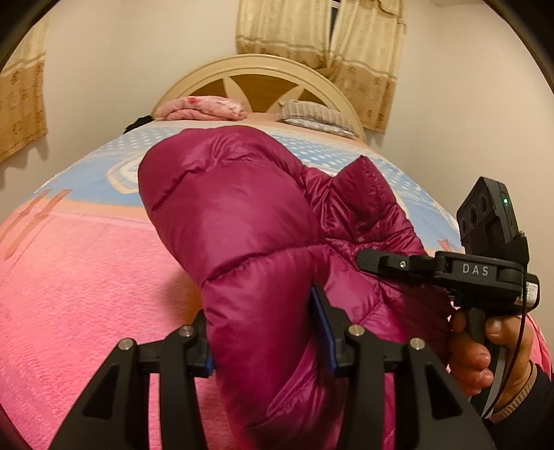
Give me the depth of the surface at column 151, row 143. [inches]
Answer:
around 26.1 in
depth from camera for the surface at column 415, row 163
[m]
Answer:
around 1.662 m
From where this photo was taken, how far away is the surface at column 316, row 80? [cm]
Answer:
around 136.4 cm
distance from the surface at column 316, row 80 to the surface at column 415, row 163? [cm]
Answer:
around 123.6 cm
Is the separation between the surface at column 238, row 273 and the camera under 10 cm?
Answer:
yep
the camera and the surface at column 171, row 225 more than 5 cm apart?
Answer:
yep
